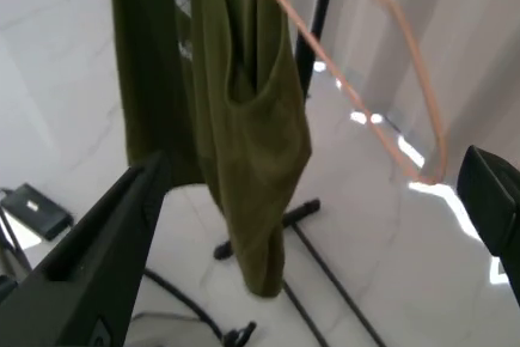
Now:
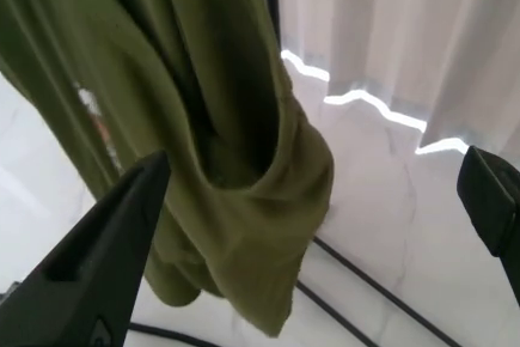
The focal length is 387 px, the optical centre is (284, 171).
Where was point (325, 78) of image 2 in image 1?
[357, 95]
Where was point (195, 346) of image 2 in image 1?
[164, 287]
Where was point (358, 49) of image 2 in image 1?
[387, 80]
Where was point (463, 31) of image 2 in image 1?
[481, 87]
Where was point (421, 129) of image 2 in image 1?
[420, 165]
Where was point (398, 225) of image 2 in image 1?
[376, 244]
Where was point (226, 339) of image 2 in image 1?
[193, 290]
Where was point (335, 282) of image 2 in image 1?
[304, 273]
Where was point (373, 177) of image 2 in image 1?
[367, 196]
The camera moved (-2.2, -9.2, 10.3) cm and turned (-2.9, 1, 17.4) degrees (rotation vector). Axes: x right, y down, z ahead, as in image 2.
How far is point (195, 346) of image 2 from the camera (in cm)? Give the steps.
Match in image 1: (164, 287)
Lens distortion: small
Corrected for the turn = (164, 287) rotated by (2.9, -1, -17.4) degrees = (196, 298)
Parallax in y = 298 - 346 = -48 px
Pixels from centre = 298 - 171 = 127 px
Depth = (focal length * move down - pixels from centre * move ahead) / parallax = (387 * (-9.2) - 127 * 10.3) / (-48) = (-3560.4 - 1308.1) / (-48) = -4868.5 / (-48) = 101.4 cm
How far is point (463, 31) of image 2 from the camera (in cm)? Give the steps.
Match in image 1: (481, 87)
Lens distortion: small
Corrected for the turn = (481, 87) rotated by (2.9, -1, -17.4) degrees = (439, 12)
Parallax in x = 439 - 463 = -24 px
Pixels from centre = 439 - 284 = 155 px
Depth = (focal length * move right - pixels from centre * move ahead) / parallax = (387 * (-2.2) - 155 * 10.3) / (-24) = (-851.4 - 1596.5) / (-24) = -2447.9 / (-24) = 102.0 cm
